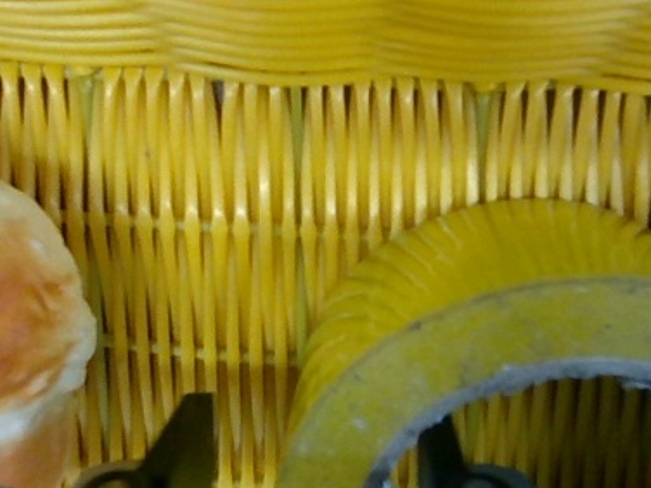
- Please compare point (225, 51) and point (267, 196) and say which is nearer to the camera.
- point (225, 51)
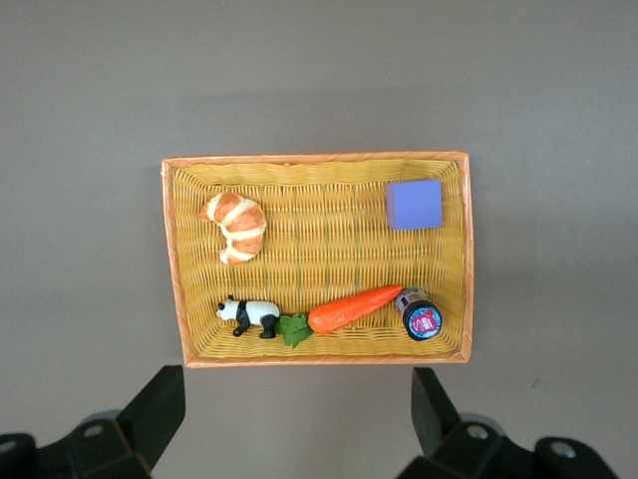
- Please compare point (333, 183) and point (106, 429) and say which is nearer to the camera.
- point (106, 429)
